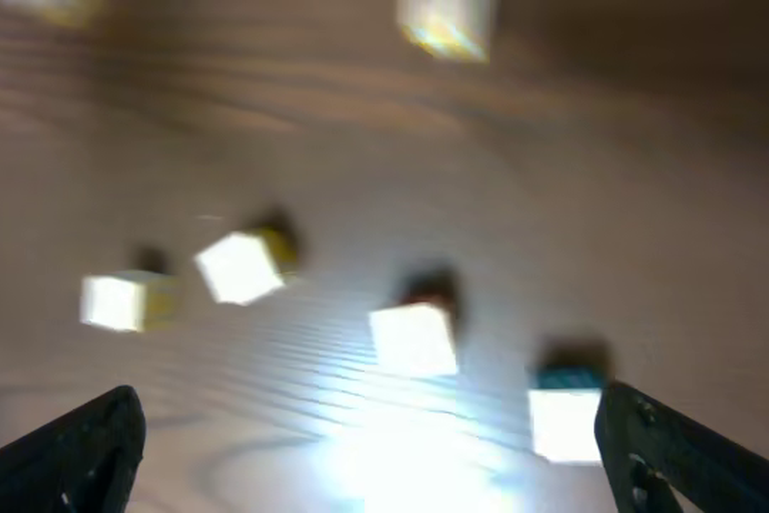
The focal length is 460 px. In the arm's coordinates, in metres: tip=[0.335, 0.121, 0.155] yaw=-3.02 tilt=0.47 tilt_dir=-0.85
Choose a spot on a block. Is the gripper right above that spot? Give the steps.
Block: pixel (128, 299)
Where the gripper would land: (438, 316)
Gap right in the picture ~ -0.183 m
Gap up in the picture ~ -0.001 m
Picture right, in the arm's axes = (cos(yaw), sin(yaw)) = (cos(-3.02), sin(-3.02)) = (-0.993, -0.121)
Picture up, in the arm's axes = (-sin(yaw), cos(yaw)) = (0.121, -0.993)
Move = gap right * picture right + gap up * picture up = -0.183 * (-0.993, -0.121) + (-0.001) * (0.121, -0.993) = (0.182, 0.023) m
Goal = tip + move = (0.335, 0.121) + (0.182, 0.023) = (0.517, 0.144) m
Distance to move = sqrt(0.182**2 + 0.023**2) = 0.183 m
Lined up (within 0.02 m)? 0.183 >= 0.02, so no
